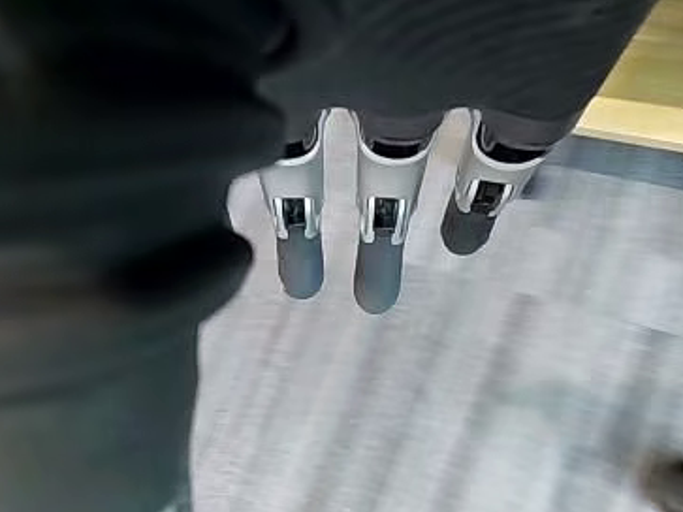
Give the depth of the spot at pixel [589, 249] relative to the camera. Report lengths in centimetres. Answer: Roughly 57.2 centimetres.
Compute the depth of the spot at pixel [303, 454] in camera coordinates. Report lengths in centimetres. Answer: Roughly 61.8 centimetres.
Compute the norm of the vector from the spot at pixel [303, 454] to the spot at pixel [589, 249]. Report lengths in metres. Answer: Roughly 0.372 metres.
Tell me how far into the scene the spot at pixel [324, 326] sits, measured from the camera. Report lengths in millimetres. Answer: Roughly 657 millimetres.
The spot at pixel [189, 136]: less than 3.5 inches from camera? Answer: Yes.
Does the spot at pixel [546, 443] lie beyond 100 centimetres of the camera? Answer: No.
